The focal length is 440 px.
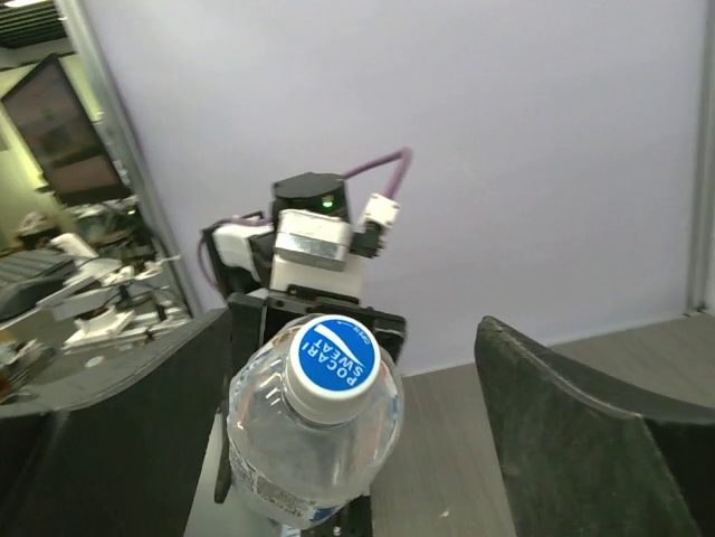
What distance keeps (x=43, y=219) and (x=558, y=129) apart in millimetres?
6144

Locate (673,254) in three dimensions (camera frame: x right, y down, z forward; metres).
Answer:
(0.637, -0.027, 0.878)

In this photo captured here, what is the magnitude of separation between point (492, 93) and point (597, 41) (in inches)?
7.49

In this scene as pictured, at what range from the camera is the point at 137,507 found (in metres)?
0.088

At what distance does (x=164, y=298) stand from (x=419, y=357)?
532mm

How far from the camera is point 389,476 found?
0.657 meters

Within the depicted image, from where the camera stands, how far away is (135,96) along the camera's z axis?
73.3cm

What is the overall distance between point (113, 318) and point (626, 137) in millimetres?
1451

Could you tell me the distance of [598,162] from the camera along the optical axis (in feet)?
2.650

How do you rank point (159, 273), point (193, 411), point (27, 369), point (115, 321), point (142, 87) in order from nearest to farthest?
point (193, 411) → point (142, 87) → point (159, 273) → point (115, 321) → point (27, 369)

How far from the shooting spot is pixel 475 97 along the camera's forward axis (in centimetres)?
76.1

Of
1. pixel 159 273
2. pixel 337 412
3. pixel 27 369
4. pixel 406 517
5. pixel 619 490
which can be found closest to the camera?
pixel 619 490

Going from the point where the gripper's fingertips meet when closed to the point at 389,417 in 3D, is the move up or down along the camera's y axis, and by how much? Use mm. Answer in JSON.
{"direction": "down", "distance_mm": 39}

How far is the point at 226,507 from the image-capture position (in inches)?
26.18

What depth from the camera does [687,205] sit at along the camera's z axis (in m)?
0.843

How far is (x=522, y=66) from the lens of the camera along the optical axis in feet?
2.441

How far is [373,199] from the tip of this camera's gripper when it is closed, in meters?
0.132

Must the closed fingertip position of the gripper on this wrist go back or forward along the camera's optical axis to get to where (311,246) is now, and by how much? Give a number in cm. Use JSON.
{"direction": "forward", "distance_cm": 10.1}

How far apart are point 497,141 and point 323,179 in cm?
55.2

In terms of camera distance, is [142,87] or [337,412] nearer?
[337,412]

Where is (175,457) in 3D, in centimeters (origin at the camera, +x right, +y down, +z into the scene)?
(-4.4, 4.6, 10.5)

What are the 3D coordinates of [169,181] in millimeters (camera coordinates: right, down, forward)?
(-343, -155, 786)

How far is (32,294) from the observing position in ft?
1.960

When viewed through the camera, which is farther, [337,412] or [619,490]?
[337,412]

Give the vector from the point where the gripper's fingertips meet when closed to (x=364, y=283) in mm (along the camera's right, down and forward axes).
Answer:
(14, 13, 726)

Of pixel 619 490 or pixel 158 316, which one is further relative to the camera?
pixel 158 316

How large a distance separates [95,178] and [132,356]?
685 millimetres
